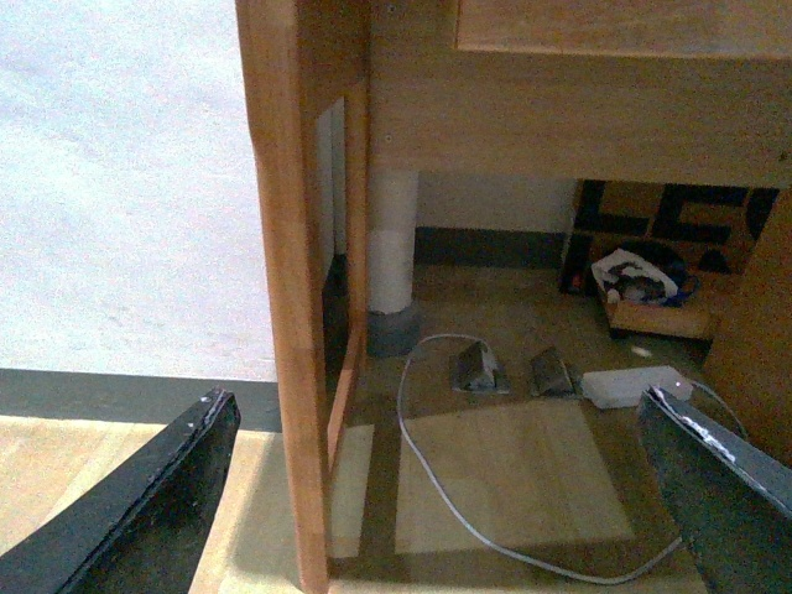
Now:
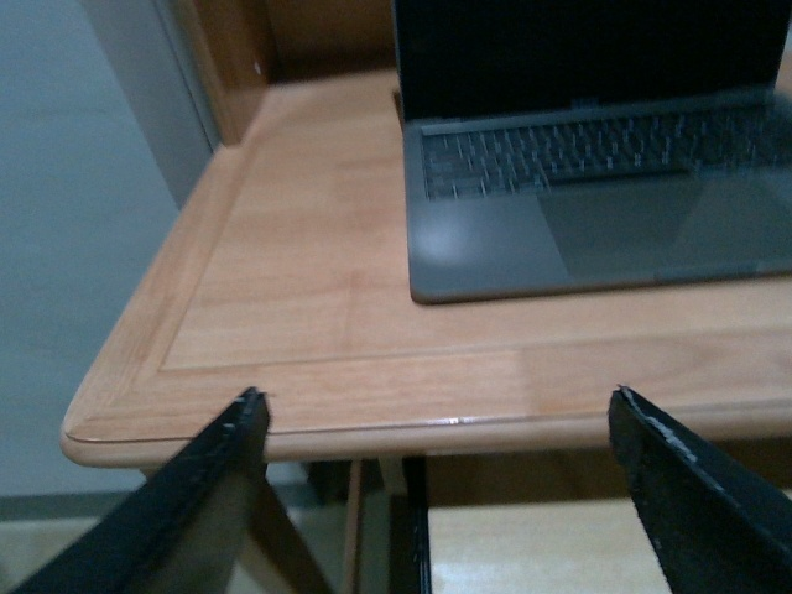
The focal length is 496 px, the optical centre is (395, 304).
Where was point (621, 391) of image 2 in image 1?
on the gripper
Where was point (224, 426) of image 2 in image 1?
on the gripper
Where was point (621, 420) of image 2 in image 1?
on the gripper
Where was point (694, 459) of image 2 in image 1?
on the gripper
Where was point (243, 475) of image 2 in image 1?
on the gripper
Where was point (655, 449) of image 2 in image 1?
on the gripper
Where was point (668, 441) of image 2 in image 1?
on the gripper
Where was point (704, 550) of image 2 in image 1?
on the gripper
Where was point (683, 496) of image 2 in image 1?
on the gripper
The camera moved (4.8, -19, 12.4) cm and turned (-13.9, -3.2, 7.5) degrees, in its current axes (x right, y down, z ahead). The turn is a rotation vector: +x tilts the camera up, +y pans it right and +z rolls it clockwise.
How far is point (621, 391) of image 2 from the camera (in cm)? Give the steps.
Match in image 1: it moves with the camera, so can't triangulate
Depth ≈ 9.4 cm
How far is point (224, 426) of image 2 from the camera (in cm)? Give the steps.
Match in image 1: it moves with the camera, so can't triangulate
Depth ≈ 8.5 cm
